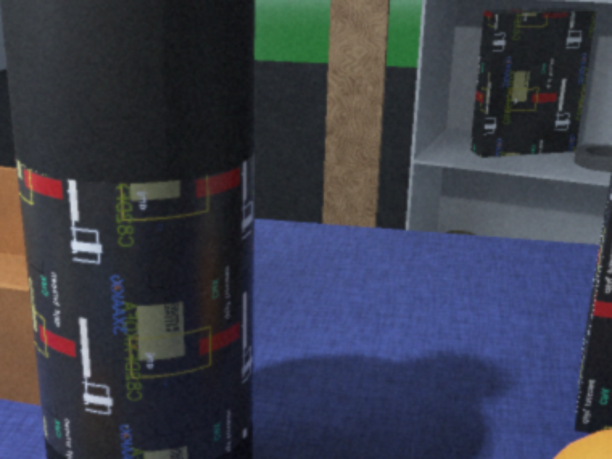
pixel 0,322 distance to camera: 48 centimeters
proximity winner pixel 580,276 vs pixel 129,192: pixel 129,192
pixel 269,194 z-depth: 280 centimeters
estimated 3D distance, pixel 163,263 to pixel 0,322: 18 centimeters
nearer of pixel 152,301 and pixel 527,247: pixel 152,301
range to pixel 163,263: 34 centimeters
